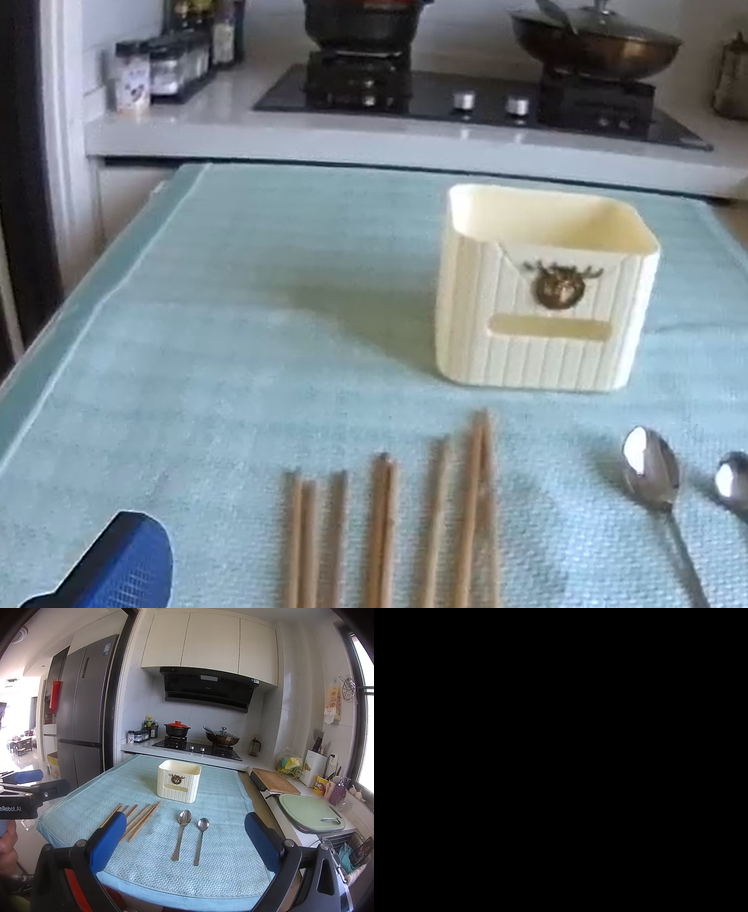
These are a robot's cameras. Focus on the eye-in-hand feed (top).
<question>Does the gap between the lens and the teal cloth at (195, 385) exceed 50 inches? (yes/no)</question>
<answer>no</answer>
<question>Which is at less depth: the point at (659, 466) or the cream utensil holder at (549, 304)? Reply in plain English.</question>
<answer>The point at (659, 466) sits closer.</answer>
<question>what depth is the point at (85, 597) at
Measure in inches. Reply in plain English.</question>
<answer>Approximately 3.4 inches.</answer>
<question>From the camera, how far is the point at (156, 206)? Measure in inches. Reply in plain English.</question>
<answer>Roughly 34.3 inches from the viewpoint.</answer>
